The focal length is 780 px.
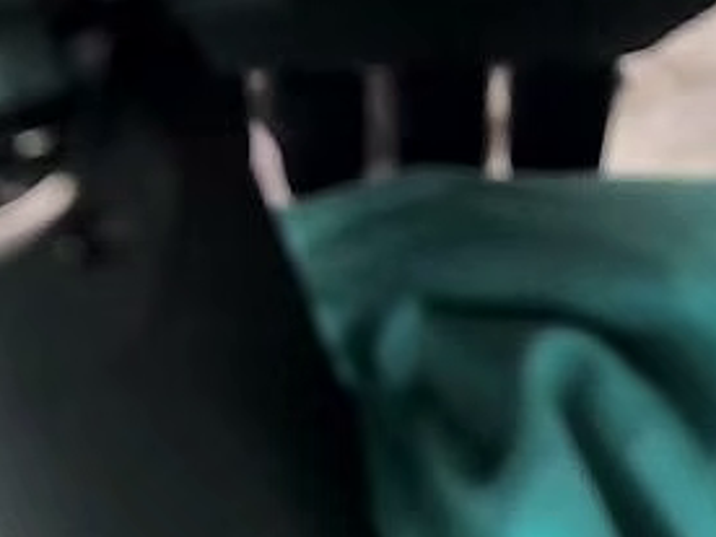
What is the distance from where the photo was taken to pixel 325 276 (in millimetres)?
98

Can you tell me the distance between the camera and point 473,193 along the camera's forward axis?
0.345 ft

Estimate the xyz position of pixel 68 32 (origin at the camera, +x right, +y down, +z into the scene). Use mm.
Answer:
(-20, -16, 56)

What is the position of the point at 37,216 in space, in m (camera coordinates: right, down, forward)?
(-0.020, -0.003, 0.053)

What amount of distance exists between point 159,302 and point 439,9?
2.9 cm

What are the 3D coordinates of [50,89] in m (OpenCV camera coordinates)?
(-0.021, -0.012, 0.056)

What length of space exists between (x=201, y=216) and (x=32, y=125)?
0.041 feet

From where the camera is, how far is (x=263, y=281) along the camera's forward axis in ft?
0.208

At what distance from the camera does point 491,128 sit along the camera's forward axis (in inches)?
4.95

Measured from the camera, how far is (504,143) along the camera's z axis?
12.8 cm

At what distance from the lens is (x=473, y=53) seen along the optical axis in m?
0.063

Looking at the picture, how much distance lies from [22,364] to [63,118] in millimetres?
17

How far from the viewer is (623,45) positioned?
2.51 inches

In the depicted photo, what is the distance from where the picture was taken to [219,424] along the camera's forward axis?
0.064m

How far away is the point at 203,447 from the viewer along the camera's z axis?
2.52 inches
